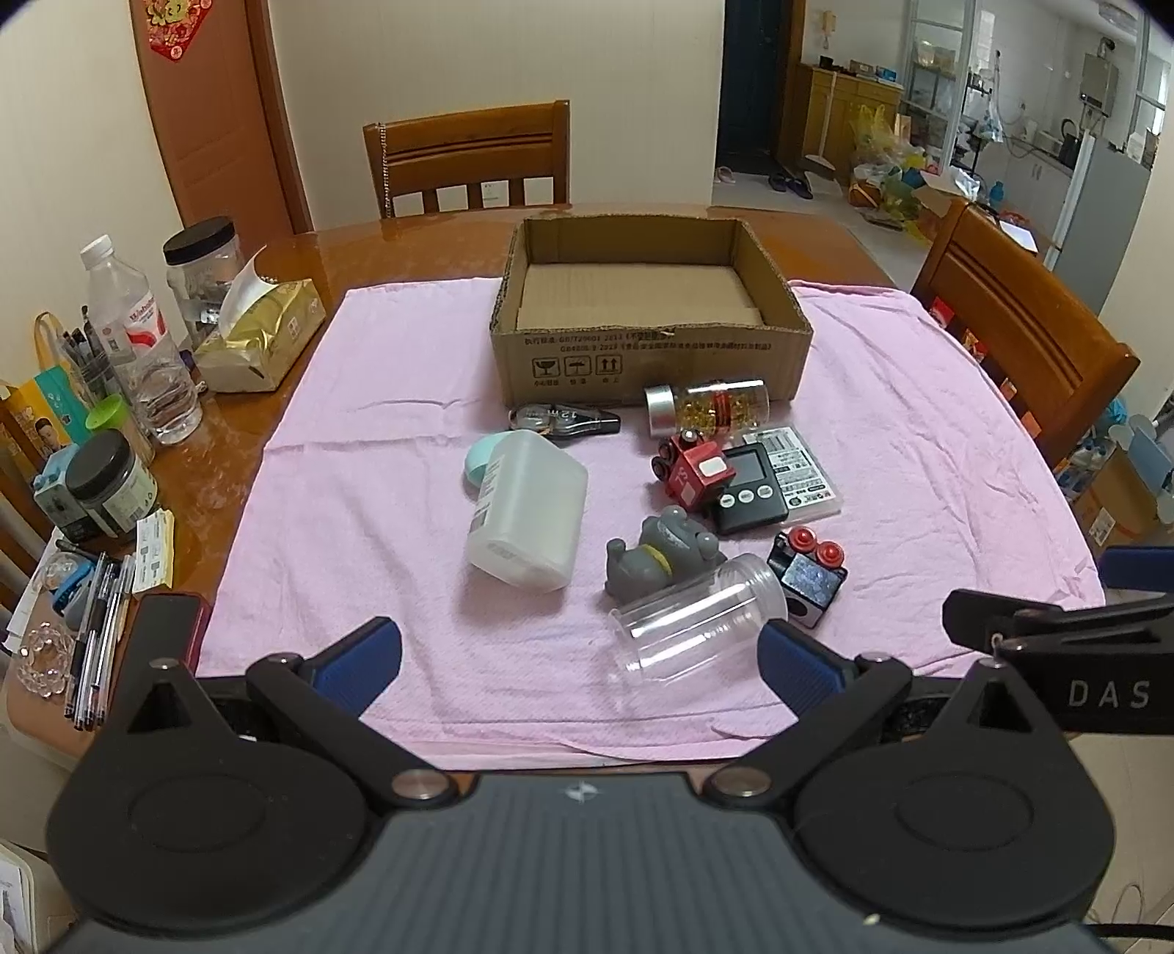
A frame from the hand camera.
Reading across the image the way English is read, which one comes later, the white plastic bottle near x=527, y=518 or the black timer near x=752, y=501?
The black timer.
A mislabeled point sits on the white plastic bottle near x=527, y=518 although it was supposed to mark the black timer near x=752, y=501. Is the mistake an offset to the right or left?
Left.
